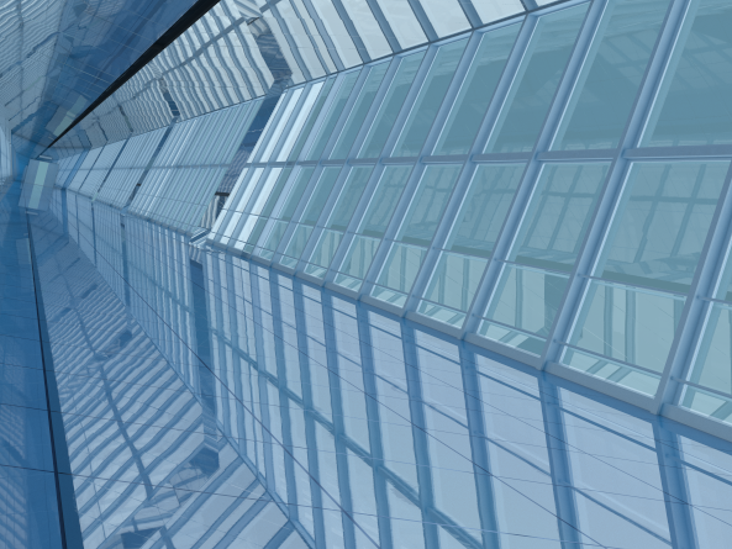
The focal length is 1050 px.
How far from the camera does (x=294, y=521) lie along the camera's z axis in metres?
3.94

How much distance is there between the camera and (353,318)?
13139mm

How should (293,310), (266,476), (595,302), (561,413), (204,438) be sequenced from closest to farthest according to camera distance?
1. (266,476)
2. (204,438)
3. (561,413)
4. (293,310)
5. (595,302)

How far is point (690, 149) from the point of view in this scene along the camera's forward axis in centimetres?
1036

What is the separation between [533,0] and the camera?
562 inches

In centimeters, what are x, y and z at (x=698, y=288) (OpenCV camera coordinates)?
(275, 7, 948)

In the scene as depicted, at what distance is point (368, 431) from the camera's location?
5912 mm

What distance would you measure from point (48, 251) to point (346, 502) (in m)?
10.9

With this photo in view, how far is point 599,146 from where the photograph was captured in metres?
38.2

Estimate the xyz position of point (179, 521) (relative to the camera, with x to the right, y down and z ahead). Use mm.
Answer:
(-573, 701, 3651)

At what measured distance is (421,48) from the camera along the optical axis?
1978cm

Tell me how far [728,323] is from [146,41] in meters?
29.2

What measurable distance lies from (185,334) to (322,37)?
35.2 feet

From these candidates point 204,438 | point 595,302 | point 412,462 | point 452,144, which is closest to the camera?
point 204,438

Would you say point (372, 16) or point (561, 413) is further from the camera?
point (372, 16)

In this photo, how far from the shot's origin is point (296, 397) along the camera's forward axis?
256 inches

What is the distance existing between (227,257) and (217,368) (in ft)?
53.8

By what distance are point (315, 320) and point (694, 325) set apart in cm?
403

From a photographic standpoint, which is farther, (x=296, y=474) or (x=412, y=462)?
(x=412, y=462)

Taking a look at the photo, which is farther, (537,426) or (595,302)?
(595,302)

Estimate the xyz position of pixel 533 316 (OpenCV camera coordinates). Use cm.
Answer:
(523, 113, 3579)

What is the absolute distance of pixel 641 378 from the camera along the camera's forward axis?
130 ft

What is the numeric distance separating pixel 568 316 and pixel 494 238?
23573 millimetres
